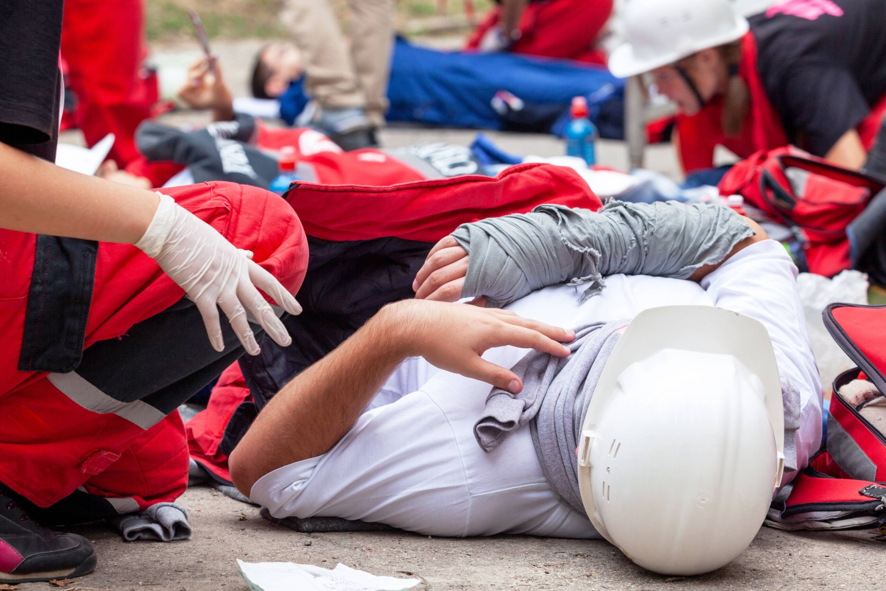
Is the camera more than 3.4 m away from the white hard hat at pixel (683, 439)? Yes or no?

no

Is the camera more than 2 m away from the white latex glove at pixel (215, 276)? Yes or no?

no

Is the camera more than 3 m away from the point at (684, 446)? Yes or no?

no

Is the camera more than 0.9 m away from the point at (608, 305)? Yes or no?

yes

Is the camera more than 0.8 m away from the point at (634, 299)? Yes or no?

yes

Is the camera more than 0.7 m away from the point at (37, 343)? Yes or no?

yes

